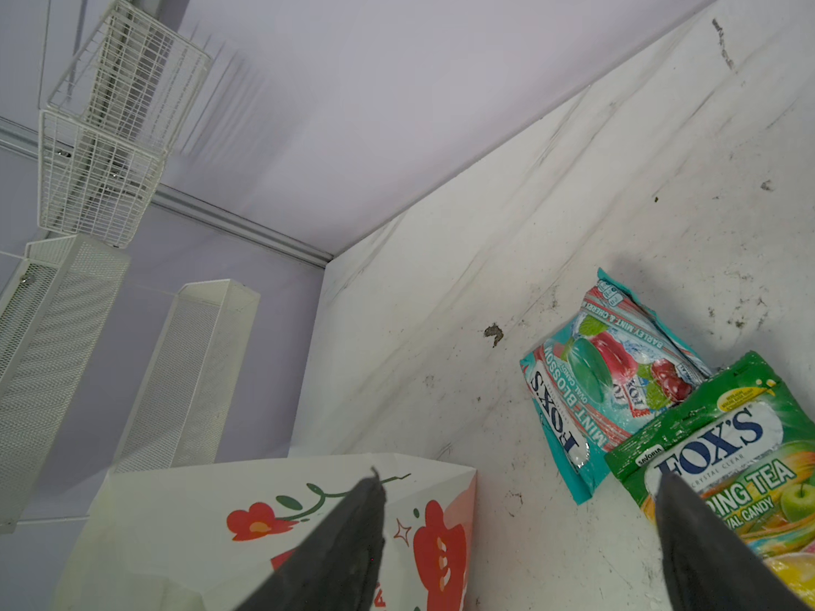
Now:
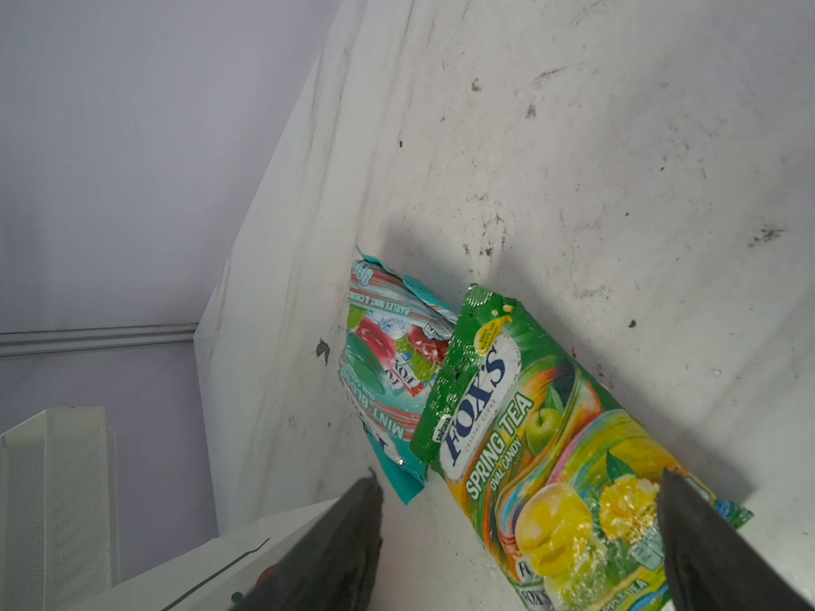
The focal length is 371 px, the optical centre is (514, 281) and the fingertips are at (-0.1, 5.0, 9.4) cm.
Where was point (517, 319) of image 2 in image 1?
[781, 396]
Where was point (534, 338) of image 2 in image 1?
[798, 419]
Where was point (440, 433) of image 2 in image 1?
[646, 458]
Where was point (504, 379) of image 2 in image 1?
[759, 441]
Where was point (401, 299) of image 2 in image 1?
[653, 332]
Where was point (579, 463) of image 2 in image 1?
out of view
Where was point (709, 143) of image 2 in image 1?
out of view
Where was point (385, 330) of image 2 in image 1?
[629, 351]
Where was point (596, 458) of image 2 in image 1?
out of view
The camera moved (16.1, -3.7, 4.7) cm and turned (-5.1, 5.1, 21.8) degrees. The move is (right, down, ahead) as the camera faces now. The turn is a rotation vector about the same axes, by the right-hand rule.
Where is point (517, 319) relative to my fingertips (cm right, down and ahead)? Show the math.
Match in image 1: (781, 396)
Lens distortion: small
Corrected for the turn = (781, 396) rotated by (5.1, -5.1, -21.8) degrees = (747, 263)
Disparity in x = 747 - 517 = 230 px
Pixels from centre = 747 - 514 = 233 px
Depth = (focal length × move right - pixels from centre × move ahead) / disparity = (371 × 16.1 - 233 × 4.7) / 230 = (5973.1 - 1095.1) / 230 = 4878 / 230 = 21.2 cm
Right of the camera ≈ 0.2 cm
Down from the camera ≈ 2.0 cm
Offset = (right, down, depth) - fingertips = (0.2, 2.0, 21.2) - (-0.1, 5.0, 9.4) = (0.3, -3.0, 11.8) cm
Between the fingers? no
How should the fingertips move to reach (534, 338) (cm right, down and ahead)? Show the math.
Match in image 1: (798, 419)
Lens distortion: small
Corrected for the turn = (798, 419) rotated by (5.1, -5.1, -21.8) degrees = (767, 277)
Disparity in x = 767 - 534 = 233 px
Pixels from centre = 767 - 514 = 253 px
Depth = (focal length × move right - pixels from centre × move ahead) / disparity = (371 × 16.1 - 253 × 4.7) / 233 = (5973.1 - 1189.1) / 233 = 4784 / 233 = 20.5 cm
Right of the camera ≈ 1.1 cm
Down from the camera ≈ 2.9 cm
Offset = (right, down, depth) - fingertips = (1.1, 2.9, 20.5) - (-0.1, 5.0, 9.4) = (1.2, -2.1, 11.1) cm
Between the fingers? no
